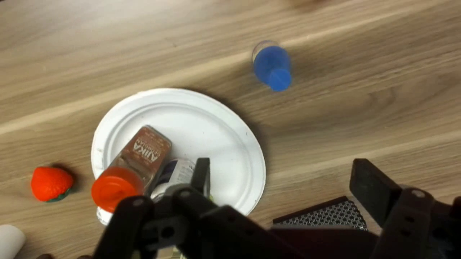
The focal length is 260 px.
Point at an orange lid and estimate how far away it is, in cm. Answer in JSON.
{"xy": [117, 185], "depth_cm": 23.5}
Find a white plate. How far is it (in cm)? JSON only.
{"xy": [207, 131], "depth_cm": 32.7}
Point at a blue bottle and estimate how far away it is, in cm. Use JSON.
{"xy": [271, 58], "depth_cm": 21.6}
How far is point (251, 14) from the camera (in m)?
0.274
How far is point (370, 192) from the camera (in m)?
0.138
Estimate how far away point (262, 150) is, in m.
0.338
